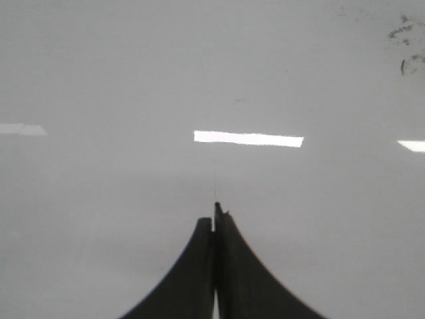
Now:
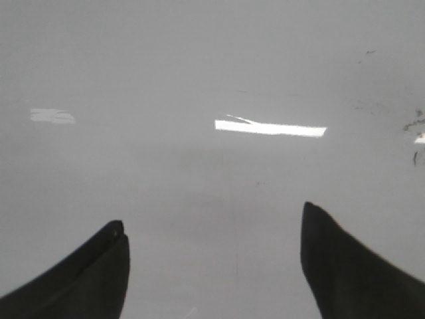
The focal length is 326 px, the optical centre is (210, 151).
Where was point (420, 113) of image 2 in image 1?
[405, 19]
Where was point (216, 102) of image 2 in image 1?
[188, 11]
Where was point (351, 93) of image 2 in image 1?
out of view
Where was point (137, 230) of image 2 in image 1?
[100, 158]
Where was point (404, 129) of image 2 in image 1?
[390, 36]
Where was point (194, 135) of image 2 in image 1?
[164, 49]
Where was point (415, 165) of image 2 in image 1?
[403, 74]
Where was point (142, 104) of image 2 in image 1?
[105, 16]
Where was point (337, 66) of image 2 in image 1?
out of view
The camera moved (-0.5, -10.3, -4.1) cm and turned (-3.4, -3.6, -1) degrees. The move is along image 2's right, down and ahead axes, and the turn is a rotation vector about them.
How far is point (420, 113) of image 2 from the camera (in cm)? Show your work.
Same point in image 1: (405, 19)
Lens distortion: small
Without the rotation = (405, 19) rotated by (3.4, 3.6, 1) degrees = (442, -6)
Shift in y = -6 - 113 = -119 px
Pixels from centre = -6 - 151 = -157 px
Depth = (focal length · move down - pixels from centre · move ahead) / shift = (326 · (-10.3) - (-157) · (-4.1)) / (-119) = (-3357.8 - 643.7) / (-119) = -4001.5 / (-119) = 33.6 cm
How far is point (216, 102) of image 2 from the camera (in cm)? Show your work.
Same point in image 1: (188, 11)
Lens distortion: small
Without the rotation = (188, 11) rotated by (3.4, 3.6, 1) degrees = (211, -12)
Shift in y = -12 - 102 = -114 px
Pixels from centre = -12 - 151 = -163 px
Depth = (focal length · move down - pixels from centre · move ahead) / shift = (326 · (-10.3) - (-163) · (-4.1)) / (-114) = (-3357.8 - 668.3) / (-114) = -4026.1 / (-114) = 35.3 cm
